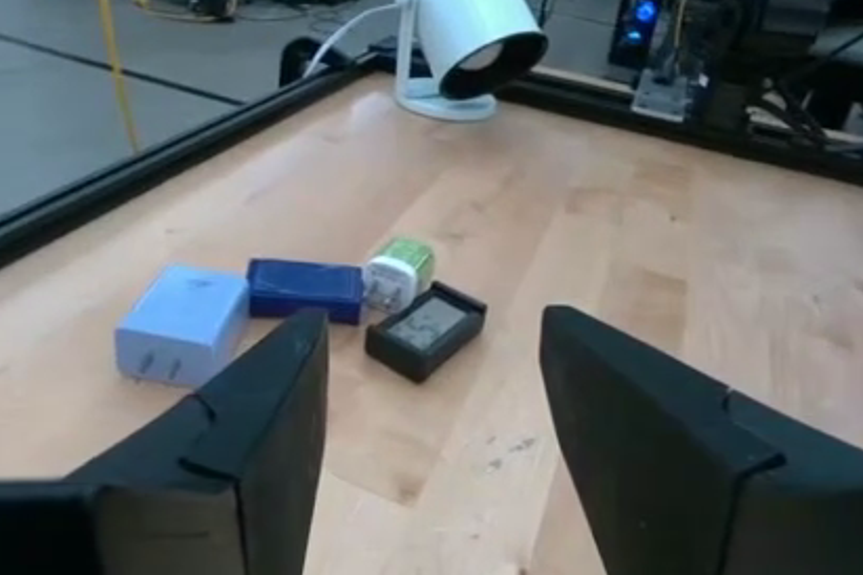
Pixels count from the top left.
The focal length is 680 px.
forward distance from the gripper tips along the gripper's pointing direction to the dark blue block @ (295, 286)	22.8 cm
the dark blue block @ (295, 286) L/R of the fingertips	left
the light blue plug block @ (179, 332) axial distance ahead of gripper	16.8 cm
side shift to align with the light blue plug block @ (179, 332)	left: 9.4 cm
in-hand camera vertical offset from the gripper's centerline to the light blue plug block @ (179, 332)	down: 9.8 cm
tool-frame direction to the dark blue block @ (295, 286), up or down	down
